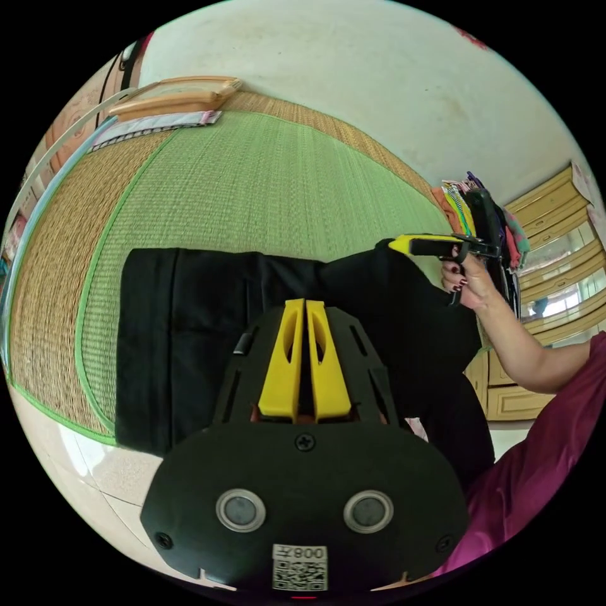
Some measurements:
**Of the two, pixel [300, 160] and pixel [243, 158], which is closest to the camera?
(a) pixel [300, 160]
(b) pixel [243, 158]**
b

**how far apart pixel [250, 225] and pixel [146, 317]
(a) 53.2 cm
(b) 106.2 cm
(c) 26.6 cm**
c

**Between pixel [329, 197] and pixel [230, 325], what's closest to the camera?
(a) pixel [329, 197]
(b) pixel [230, 325]**
b

**Which one's further back, pixel [250, 225] or pixel [146, 317]?
(a) pixel [250, 225]
(b) pixel [146, 317]**
a

